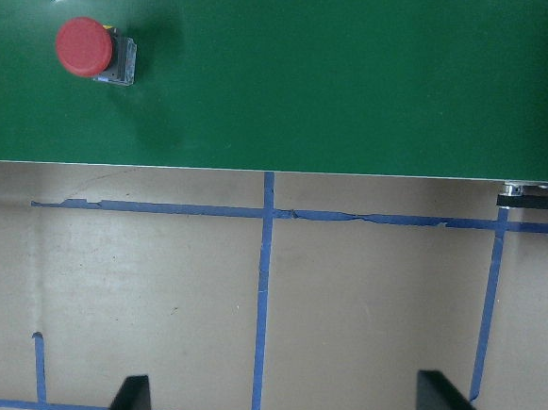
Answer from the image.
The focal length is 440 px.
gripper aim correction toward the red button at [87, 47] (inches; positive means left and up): [4.9, 6.5]
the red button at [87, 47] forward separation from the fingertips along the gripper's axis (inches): 6.5
